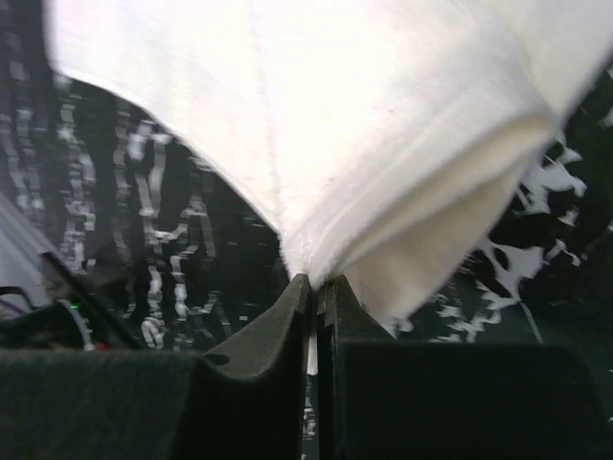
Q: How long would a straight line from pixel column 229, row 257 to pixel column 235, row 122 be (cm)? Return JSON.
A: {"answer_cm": 9.0}
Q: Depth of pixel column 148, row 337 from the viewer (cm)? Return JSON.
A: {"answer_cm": 39.0}
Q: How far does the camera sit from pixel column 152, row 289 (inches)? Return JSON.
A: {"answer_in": 14.0}
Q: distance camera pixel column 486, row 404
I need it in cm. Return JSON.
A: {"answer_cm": 3.0}
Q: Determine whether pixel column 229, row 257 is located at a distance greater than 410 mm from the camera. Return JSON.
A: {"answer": false}
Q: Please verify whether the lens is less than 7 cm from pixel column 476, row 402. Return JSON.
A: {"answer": true}
